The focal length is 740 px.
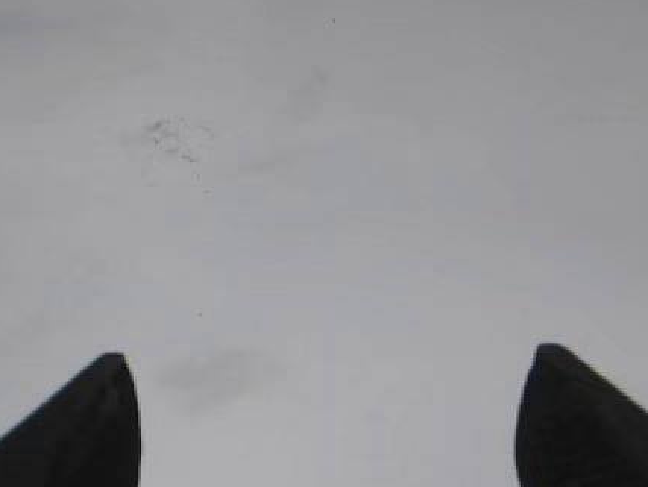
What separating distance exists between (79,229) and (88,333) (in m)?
0.075

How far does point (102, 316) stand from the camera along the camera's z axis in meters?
0.399

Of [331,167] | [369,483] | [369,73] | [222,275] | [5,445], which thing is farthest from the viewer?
[369,73]

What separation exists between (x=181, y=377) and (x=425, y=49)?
0.284 meters

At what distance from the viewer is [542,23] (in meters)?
0.519

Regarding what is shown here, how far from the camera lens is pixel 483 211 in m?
0.419

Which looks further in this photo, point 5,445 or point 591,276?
point 591,276

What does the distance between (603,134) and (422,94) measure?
0.377 feet

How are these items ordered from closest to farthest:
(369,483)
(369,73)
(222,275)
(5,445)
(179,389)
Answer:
(5,445), (369,483), (179,389), (222,275), (369,73)

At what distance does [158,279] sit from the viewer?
0.411 metres

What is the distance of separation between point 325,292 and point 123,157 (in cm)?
17.2

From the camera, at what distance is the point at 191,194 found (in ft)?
1.475

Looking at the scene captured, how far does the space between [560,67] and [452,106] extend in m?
0.079

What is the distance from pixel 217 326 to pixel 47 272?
10.9 cm

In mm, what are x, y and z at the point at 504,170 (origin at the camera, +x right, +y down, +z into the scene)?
(106, -43, 437)

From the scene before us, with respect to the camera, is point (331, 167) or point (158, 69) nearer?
point (331, 167)

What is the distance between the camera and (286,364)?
14.53 inches

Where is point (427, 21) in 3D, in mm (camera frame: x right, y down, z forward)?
(74, -158, 533)

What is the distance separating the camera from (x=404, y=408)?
0.348 m

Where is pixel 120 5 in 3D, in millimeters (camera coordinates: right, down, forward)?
(-156, -183, 584)

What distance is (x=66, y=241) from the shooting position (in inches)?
17.14

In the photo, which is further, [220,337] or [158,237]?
[158,237]

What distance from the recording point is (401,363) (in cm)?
36.3
